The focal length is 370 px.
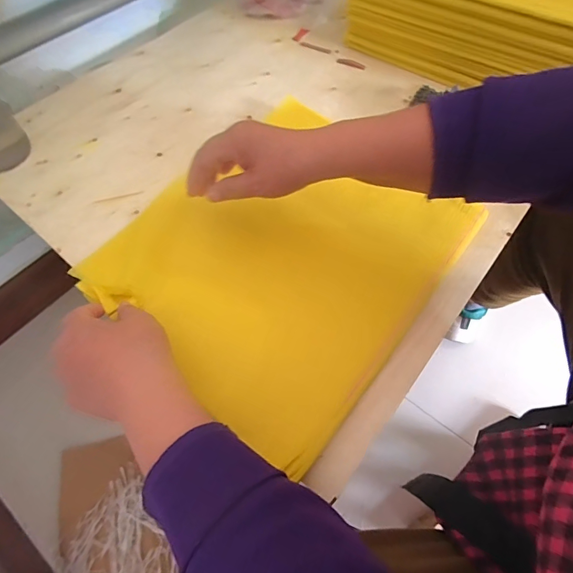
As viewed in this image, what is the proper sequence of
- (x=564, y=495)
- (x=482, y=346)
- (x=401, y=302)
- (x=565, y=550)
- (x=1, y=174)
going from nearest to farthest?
(x=565, y=550) < (x=564, y=495) < (x=401, y=302) < (x=1, y=174) < (x=482, y=346)

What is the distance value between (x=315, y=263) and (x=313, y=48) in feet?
1.400

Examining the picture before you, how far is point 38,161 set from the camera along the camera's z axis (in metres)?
0.475

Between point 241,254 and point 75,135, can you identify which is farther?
point 75,135

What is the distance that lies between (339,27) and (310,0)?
0.244 ft

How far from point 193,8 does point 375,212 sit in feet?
1.861

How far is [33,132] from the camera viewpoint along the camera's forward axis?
0.499 meters

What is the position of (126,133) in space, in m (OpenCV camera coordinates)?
(-0.221, -0.211, 0.504)

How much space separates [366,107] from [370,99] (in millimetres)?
16

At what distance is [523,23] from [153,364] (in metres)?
0.563

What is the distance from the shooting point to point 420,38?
52.6cm

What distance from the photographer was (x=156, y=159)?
0.482 metres

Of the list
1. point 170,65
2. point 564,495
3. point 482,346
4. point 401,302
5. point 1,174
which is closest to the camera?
point 564,495

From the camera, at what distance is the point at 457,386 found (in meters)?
0.749

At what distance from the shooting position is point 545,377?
2.447 ft

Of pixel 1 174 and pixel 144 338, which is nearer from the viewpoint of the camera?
pixel 144 338

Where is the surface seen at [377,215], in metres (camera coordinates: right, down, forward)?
(0.101, -0.079, 0.411)

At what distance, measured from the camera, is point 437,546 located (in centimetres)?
32.0

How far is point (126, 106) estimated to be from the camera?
0.531 m

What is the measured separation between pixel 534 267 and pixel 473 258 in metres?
0.156

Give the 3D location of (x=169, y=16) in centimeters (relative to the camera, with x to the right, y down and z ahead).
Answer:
(-22.0, -50.9, 68.6)

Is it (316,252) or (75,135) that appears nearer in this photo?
(316,252)

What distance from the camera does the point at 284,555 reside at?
19.2 centimetres
